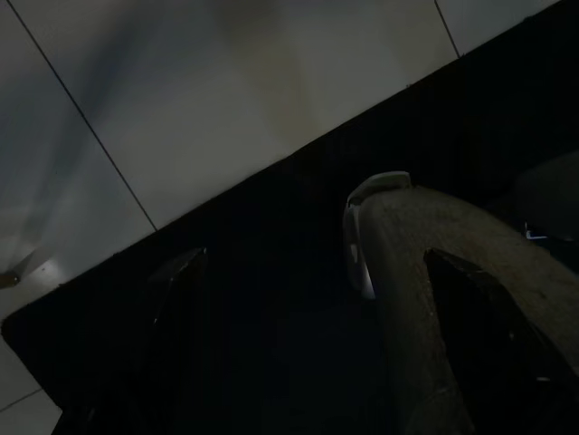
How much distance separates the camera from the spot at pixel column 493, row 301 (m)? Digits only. 0.078
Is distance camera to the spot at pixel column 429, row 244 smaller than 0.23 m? yes
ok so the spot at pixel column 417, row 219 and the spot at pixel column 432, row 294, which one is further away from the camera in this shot spot at pixel column 417, row 219
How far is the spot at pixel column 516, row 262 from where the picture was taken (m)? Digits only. 0.124
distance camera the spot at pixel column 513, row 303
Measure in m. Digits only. 0.079
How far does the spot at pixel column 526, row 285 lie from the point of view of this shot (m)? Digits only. 0.113
